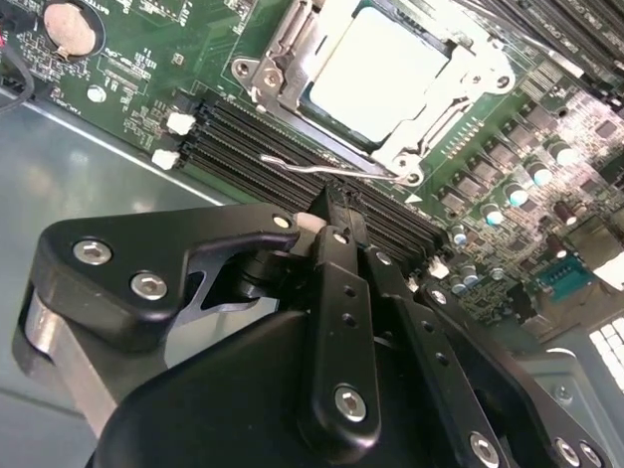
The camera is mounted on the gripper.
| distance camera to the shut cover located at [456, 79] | 158 millimetres |
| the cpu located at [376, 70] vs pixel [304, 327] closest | pixel [304, 327] |
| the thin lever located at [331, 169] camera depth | 191 millimetres |
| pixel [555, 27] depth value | 148 millimetres |
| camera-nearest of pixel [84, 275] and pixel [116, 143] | pixel [84, 275] |
